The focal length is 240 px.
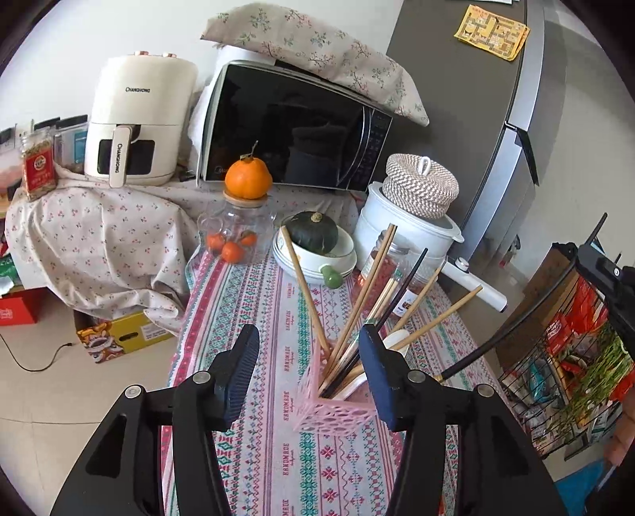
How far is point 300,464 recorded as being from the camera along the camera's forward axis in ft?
0.68

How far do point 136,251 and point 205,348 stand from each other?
12.14 inches

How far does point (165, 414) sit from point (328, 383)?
20.7 cm

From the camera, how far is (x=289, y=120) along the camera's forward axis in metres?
0.45

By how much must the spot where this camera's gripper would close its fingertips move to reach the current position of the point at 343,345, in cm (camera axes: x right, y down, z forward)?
(3.4, 4.6, 11.0)

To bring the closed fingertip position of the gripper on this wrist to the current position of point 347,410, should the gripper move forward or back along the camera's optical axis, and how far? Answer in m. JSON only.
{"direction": "forward", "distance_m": 0.076}

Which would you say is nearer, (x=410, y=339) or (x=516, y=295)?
(x=410, y=339)

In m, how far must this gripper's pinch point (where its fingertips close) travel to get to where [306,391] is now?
0.12

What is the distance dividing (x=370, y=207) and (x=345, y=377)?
37.2 centimetres

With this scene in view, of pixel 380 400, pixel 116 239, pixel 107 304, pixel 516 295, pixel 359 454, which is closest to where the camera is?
pixel 380 400

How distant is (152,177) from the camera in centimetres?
41.5

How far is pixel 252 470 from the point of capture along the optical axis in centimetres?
18.8

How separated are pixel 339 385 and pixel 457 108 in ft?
2.66

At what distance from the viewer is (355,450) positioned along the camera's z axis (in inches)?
9.24

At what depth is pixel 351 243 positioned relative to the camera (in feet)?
1.63

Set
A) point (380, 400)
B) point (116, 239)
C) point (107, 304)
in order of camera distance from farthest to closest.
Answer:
1. point (107, 304)
2. point (116, 239)
3. point (380, 400)

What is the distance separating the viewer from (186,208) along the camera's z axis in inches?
18.67

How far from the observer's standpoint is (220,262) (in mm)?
445

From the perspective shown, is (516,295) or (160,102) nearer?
(160,102)

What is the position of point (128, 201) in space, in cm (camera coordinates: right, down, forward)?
(-37.0, -13.5, 38.1)

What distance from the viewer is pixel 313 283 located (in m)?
0.47

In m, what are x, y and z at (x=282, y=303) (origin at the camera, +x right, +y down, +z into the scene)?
(-0.047, 0.062, 0.413)

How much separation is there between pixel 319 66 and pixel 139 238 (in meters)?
0.51

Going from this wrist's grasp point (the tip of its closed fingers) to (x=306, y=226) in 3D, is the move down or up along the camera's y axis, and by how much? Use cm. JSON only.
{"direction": "up", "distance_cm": 11.2}

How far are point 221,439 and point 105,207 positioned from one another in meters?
0.46

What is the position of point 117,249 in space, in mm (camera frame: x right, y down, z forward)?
(-408, -38, 397)

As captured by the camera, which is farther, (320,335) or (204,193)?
(204,193)
